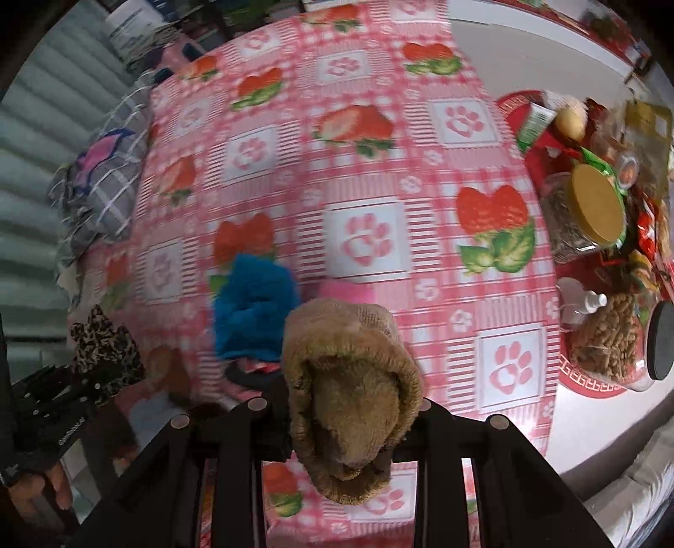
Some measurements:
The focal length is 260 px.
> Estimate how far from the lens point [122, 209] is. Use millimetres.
268 millimetres
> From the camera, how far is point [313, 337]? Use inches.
2.6 inches
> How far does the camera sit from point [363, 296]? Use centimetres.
19.9 centimetres
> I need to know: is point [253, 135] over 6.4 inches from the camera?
yes
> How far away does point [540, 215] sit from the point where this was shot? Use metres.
0.181 metres
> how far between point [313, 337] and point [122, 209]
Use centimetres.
39.1 centimetres
